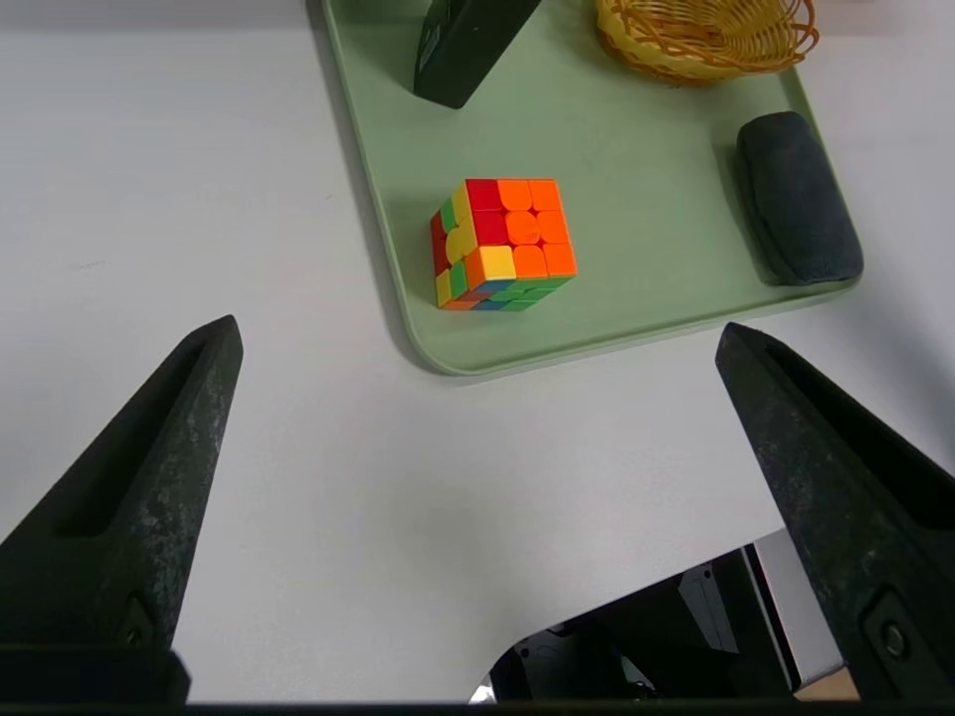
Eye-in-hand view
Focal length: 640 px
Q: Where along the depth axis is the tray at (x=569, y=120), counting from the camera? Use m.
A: About 0.429 metres.
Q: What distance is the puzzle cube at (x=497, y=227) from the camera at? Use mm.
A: The puzzle cube at (x=497, y=227) sits about 323 millimetres away.
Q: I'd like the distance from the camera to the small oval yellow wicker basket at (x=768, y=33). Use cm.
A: Estimated at 47.4 centimetres.
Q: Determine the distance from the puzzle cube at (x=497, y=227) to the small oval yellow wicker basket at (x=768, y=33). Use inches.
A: They're about 12.6 inches apart.
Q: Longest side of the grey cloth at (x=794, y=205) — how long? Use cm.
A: Around 12.2 centimetres long.
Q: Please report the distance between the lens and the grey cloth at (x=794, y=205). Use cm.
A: Around 43.1 centimetres.
